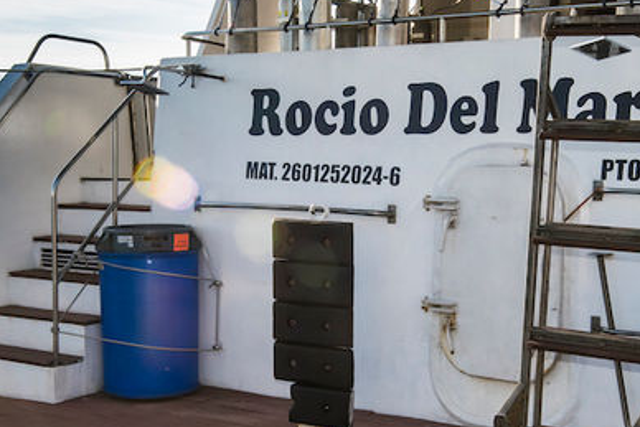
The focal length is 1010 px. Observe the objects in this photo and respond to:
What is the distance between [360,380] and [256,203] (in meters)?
1.41

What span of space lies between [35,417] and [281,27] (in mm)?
2945

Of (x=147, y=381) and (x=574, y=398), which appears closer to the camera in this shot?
(x=574, y=398)

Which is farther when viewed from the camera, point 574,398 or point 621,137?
point 574,398

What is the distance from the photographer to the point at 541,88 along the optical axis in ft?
11.7

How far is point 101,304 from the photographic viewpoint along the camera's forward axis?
261 inches

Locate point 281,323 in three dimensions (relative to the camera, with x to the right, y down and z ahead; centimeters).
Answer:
(-20, 58, 525)

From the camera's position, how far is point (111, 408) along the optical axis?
6447 millimetres

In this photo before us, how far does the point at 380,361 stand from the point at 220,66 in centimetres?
241

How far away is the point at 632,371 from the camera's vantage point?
543 centimetres

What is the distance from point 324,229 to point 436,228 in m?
1.22

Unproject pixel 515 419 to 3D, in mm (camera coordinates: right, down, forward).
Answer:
(696, 735, 3534)

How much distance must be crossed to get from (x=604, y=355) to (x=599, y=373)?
228 centimetres

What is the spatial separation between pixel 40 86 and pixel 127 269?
208 centimetres

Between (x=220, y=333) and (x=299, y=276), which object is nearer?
(x=299, y=276)

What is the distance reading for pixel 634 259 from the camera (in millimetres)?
5490

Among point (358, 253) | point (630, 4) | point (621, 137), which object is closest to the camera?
point (621, 137)

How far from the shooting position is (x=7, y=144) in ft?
24.9

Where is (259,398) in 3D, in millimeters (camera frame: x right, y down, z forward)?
(-404, 1243, 6722)

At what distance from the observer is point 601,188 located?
561cm

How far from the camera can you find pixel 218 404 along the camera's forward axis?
6.53 m

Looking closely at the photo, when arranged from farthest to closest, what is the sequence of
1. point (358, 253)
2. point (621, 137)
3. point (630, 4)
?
point (358, 253), point (630, 4), point (621, 137)

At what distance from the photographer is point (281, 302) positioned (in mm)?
5247
